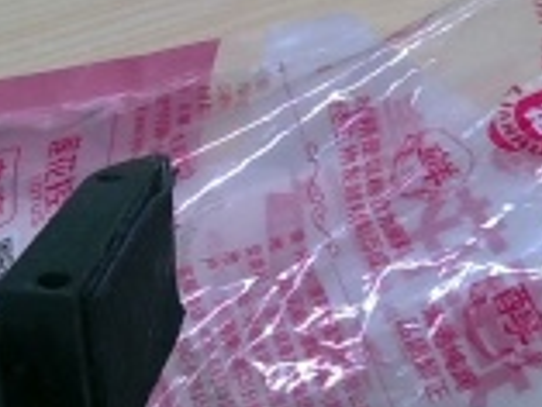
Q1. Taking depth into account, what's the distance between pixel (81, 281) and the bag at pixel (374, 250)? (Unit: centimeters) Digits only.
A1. 9.7

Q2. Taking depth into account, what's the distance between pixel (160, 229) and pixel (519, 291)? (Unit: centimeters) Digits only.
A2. 8.2

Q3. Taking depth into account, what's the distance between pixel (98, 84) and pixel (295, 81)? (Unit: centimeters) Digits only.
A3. 5.9

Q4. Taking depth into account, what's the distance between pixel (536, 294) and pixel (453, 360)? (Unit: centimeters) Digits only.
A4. 2.1

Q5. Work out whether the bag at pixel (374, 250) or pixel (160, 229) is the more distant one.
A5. bag at pixel (374, 250)

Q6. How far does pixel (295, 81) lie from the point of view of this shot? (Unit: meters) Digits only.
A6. 0.173

